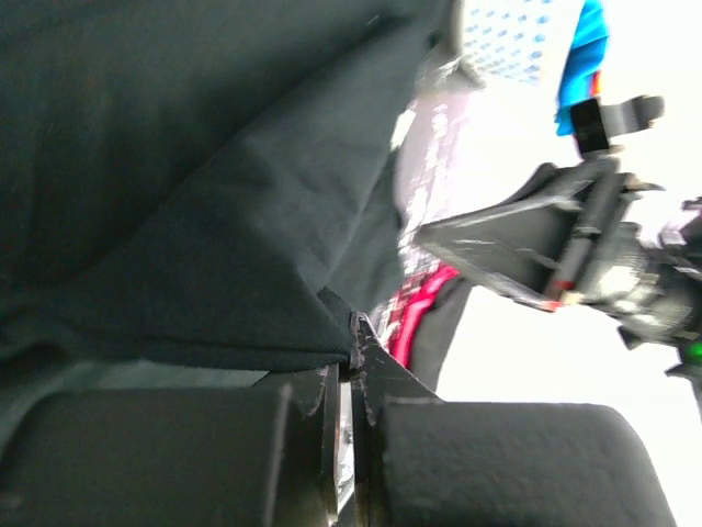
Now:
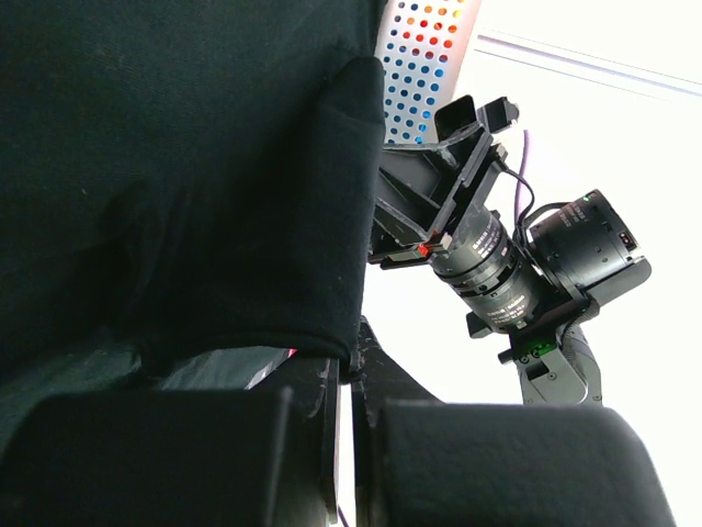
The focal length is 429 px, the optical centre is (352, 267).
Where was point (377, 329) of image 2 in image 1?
[498, 308]
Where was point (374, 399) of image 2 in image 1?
on the gripper
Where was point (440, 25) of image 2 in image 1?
out of view
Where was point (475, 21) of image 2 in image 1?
out of view
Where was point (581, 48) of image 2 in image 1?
out of view
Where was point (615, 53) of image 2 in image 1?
out of view
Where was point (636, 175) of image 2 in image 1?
out of view
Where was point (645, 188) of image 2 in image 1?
out of view
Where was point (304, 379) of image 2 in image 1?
on the gripper
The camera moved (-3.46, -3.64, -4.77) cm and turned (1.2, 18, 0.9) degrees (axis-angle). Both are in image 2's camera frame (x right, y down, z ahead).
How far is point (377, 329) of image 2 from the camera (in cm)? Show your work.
Match in image 1: (498, 308)
Lens distortion: small
With the camera's turn undone = (498, 308) rotated by (-1.2, -18, -0.9) degrees = (359, 314)
Shift in x = 359 − 377 = -18 px
Pixels from centre = 359 − 352 = 7 px
Depth = (focal length × move right − pixels from centre × move ahead) / shift = (429 × (-3.46) − 7 × (-4.77)) / (-18) = (-1484.34 − (-33.39)) / (-18) = -1450.95 / (-18) = 80.6 cm
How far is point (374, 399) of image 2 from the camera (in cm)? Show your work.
Match in image 1: it moves with the camera, so can't triangulate
Depth by eye ≈ 7.3 cm
